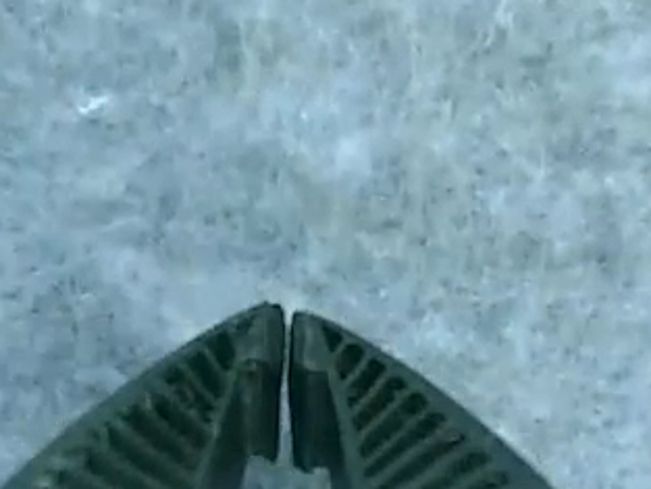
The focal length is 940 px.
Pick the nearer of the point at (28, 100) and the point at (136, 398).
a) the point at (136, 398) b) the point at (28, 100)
a)
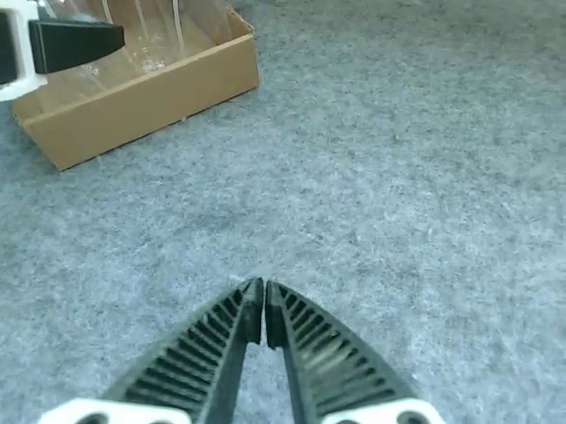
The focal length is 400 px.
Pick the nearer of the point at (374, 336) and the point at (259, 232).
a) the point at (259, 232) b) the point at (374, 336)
b)
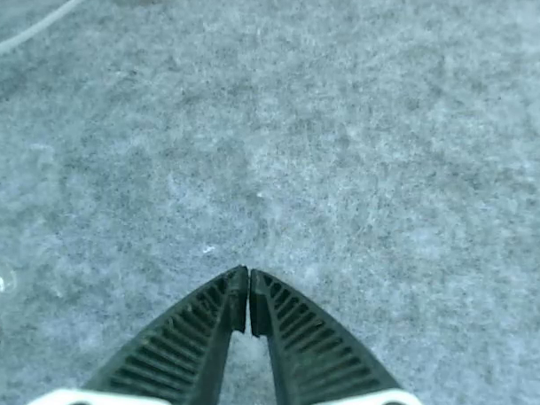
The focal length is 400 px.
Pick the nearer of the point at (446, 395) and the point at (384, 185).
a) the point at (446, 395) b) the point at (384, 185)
a)
